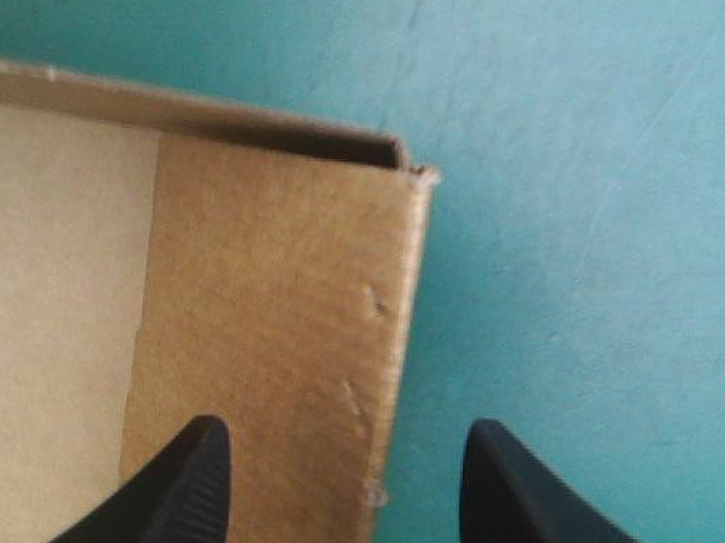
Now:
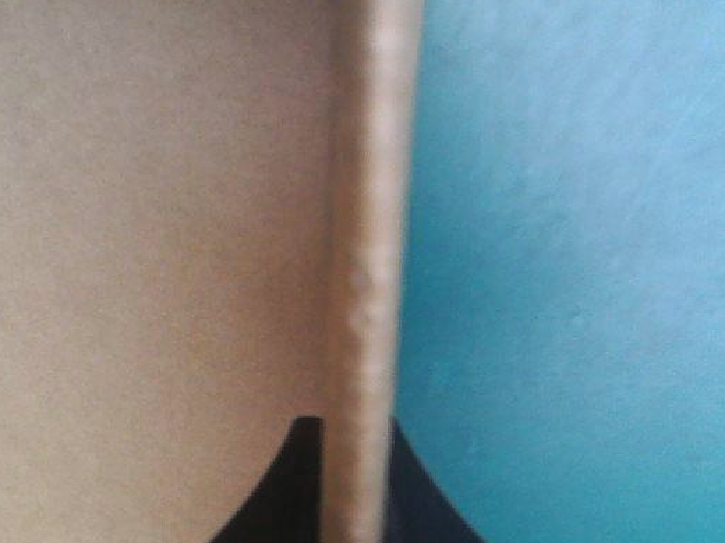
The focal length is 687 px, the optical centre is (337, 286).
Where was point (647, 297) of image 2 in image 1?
[603, 318]
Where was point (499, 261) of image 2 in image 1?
[491, 300]
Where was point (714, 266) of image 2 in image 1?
[648, 291]
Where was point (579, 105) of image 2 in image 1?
[532, 186]
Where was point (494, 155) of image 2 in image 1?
[477, 225]
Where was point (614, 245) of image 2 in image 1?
[572, 282]
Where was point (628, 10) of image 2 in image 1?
[556, 121]
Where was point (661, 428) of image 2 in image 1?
[629, 418]
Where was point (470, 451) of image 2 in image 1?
hidden
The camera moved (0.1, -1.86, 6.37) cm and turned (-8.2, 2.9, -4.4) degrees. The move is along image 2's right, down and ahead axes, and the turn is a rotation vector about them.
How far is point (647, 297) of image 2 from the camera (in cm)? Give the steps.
In image 1: (603, 318)
Lens distortion: small
Without the rotation = (603, 318) rotated by (8.2, -2.9, 4.4) degrees = (565, 239)
Disparity in x = 565 − 647 = -82 px
Pixels from centre = 565 − 337 = 228 px
Depth = (focal length × move right − pixels from centre × move ahead) ÷ disparity = (687 × 0.1 − 228 × 6.37) ÷ (-82) = (68.7 − 1452.36) ÷ (-82) = -1383.66 ÷ (-82) = 16.9 cm
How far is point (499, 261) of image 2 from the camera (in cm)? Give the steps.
In image 1: (491, 300)
Lens distortion: small
Without the rotation = (491, 300) rotated by (8.2, -2.9, 4.4) degrees = (458, 212)
Disparity in y = 212 − 261 = -49 px
Pixels from centre = 212 − 286 = -74 px
Depth = (focal length × move down − pixels from centre × move ahead) ÷ disparity = (687 × (-1.86) − (-74) × 6.37) ÷ (-49) = (-1277.82 − (-471.38)) ÷ (-49) = -806.44 ÷ (-49) = 16.5 cm
